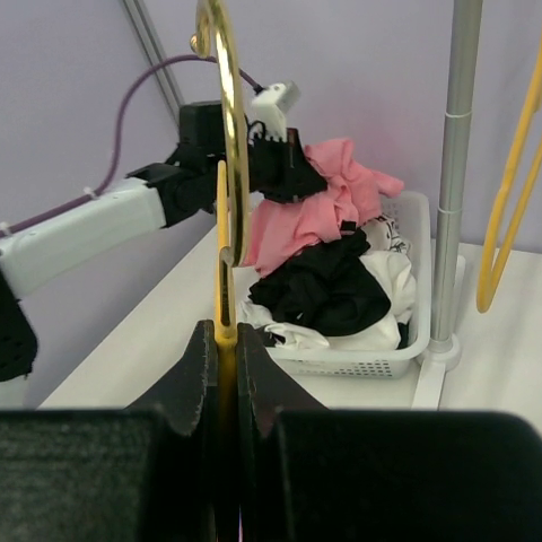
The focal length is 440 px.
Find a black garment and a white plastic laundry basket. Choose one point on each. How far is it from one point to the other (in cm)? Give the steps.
Black garment: pixel (323, 290), depth: about 57.3 cm
White plastic laundry basket: pixel (408, 208), depth: about 73.8 cm
Offset in the image plane: about 22.0 cm
Depth offset = 73.8 - 57.3 = 16.5 cm
Total distance = sqrt(offset in the image plane^2 + depth offset^2) = sqrt(22.0^2 + 16.5^2) = 27.5 cm
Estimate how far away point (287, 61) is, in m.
0.729
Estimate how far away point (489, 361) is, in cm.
59.0
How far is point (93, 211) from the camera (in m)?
0.436
